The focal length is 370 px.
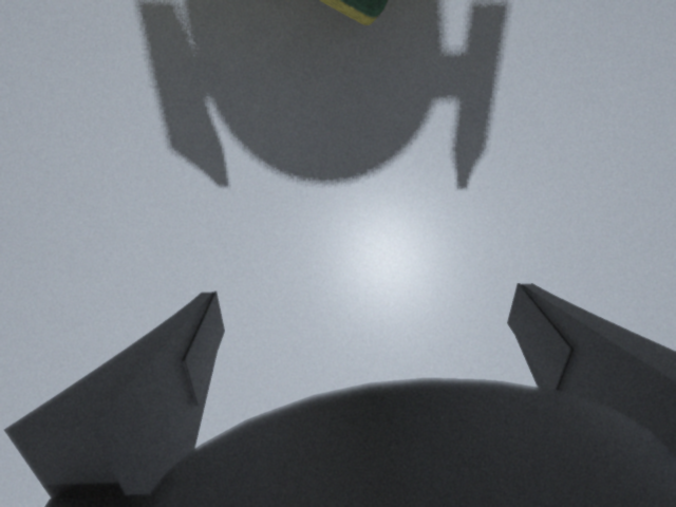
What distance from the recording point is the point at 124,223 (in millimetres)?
156

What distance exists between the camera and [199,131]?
0.139 meters

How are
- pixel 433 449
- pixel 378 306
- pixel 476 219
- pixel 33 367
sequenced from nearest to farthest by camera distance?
pixel 433 449 → pixel 476 219 → pixel 378 306 → pixel 33 367

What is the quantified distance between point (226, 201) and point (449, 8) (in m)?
0.104

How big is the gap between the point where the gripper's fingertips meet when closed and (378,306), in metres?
0.064

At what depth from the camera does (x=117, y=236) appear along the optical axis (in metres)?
0.159

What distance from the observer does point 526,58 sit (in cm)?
12.6

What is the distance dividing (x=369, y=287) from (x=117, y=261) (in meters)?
0.112

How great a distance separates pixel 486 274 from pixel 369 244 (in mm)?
55

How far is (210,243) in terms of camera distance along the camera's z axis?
16.0 cm

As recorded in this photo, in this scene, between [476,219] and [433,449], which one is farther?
[476,219]

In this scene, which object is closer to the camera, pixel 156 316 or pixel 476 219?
pixel 476 219

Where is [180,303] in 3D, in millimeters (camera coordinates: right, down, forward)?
(-74, 24, 175)

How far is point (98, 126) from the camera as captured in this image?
0.454ft

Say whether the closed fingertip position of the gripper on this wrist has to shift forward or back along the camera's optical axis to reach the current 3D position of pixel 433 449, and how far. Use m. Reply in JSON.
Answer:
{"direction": "back", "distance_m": 0.081}

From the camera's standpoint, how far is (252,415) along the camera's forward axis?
21.1 cm

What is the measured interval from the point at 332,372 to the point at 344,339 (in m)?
0.023

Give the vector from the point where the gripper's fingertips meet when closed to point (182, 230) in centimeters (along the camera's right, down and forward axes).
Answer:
(-7.5, -2.6, 4.5)

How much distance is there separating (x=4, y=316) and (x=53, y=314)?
0.024m

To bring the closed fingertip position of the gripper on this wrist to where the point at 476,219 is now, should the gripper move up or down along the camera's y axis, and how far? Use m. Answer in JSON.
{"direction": "up", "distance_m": 0.030}

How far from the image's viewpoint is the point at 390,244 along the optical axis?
0.524ft

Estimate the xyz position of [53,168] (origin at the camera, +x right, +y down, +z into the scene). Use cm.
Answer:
(-11.1, -3.3, 14.6)

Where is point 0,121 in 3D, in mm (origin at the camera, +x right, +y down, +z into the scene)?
(-125, -49, 138)

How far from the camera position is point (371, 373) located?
0.194 meters

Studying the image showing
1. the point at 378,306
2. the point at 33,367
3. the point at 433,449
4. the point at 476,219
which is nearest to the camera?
the point at 433,449

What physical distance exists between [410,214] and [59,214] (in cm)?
14.6

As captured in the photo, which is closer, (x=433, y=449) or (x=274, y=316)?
(x=433, y=449)
